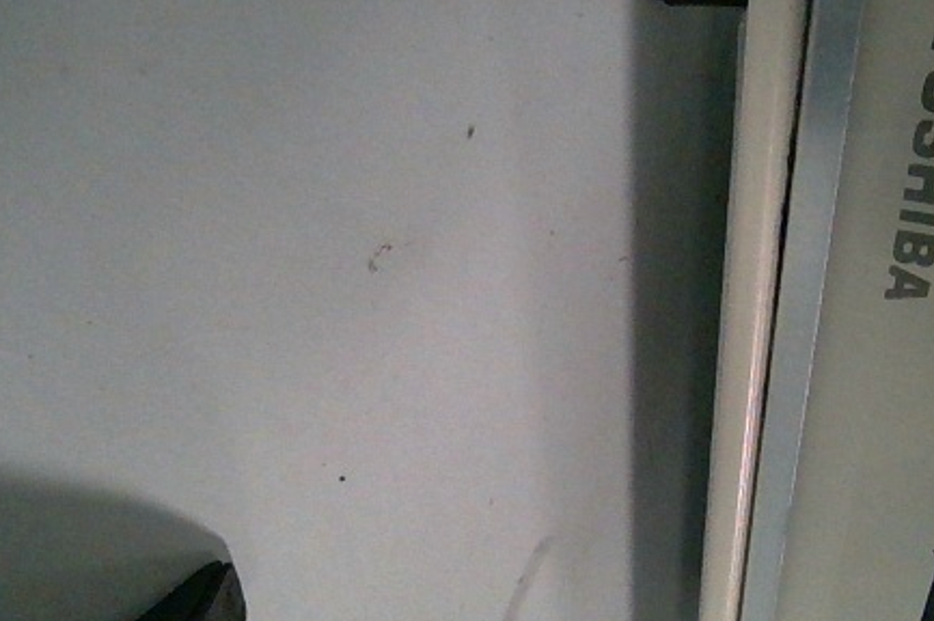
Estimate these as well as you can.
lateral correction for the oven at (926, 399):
right
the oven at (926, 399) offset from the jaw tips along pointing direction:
34 mm
